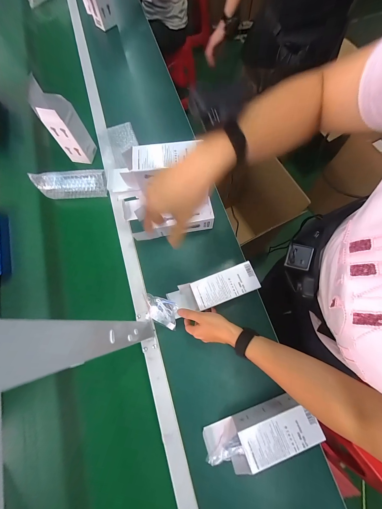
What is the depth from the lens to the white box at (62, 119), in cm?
62.0
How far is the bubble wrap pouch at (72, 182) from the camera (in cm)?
64.1
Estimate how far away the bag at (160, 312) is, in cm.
55.2
